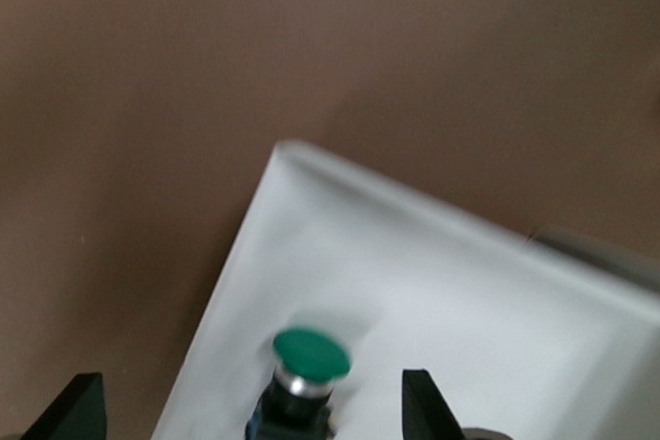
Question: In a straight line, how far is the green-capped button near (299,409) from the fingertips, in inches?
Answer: 3.4 in.

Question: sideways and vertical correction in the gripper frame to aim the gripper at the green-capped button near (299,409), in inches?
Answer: Right 0.7 in, down 1.9 in.

